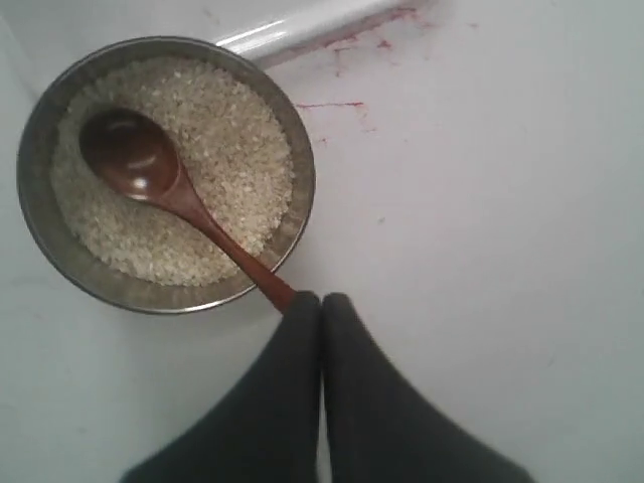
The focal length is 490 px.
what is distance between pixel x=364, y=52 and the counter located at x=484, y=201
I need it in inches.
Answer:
Around 5.5 inches, point to point.
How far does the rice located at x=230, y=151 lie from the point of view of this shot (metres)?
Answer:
Somewhere near 0.276 metres.
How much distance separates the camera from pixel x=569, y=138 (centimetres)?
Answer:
Pixel x=569, y=138 sits about 38.3 centimetres away.
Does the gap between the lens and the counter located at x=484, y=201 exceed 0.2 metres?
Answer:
Yes.
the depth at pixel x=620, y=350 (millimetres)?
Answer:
Looks like 419 millimetres.
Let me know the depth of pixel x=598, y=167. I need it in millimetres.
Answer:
Roughly 392 millimetres.
